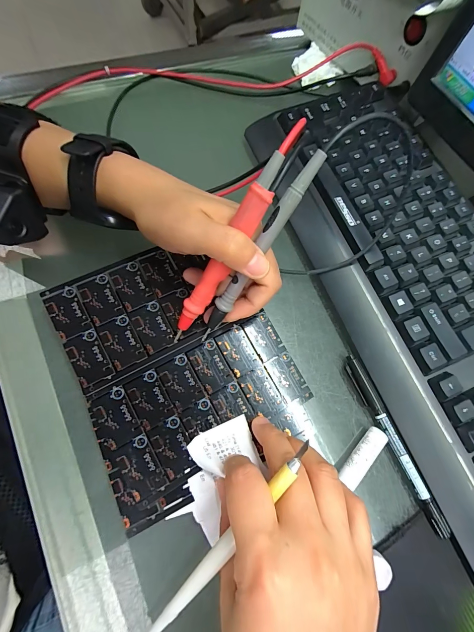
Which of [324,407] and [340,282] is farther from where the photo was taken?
[340,282]

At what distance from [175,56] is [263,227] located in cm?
32.6

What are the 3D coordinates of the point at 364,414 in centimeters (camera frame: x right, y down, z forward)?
(10.6, 8.0, 22.4)

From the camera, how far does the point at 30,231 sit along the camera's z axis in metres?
0.21

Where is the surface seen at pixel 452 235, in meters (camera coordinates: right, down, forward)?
(0.192, -0.071, 0.237)

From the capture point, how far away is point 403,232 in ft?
0.80

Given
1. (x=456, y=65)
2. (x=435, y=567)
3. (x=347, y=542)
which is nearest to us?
(x=347, y=542)

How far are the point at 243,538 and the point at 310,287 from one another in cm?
19.4

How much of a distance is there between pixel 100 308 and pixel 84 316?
0.48 inches

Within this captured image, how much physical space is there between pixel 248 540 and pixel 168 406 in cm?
10.7

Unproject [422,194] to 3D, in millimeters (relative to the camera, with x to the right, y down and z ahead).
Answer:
(174, -113, 251)

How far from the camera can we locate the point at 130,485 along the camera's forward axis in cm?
20.0

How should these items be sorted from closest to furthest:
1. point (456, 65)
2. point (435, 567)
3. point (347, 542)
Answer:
1. point (347, 542)
2. point (435, 567)
3. point (456, 65)

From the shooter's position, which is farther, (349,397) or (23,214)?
(349,397)

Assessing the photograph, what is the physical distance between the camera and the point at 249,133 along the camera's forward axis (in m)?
0.31

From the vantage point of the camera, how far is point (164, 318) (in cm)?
23.1

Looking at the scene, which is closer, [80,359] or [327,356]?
[80,359]

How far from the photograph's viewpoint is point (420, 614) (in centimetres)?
17.9

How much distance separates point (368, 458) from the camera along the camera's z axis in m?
0.20

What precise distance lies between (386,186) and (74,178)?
0.840 ft

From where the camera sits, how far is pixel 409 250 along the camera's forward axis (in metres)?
0.24

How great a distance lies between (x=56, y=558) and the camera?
0.646 feet

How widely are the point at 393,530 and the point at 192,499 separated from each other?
0.482ft
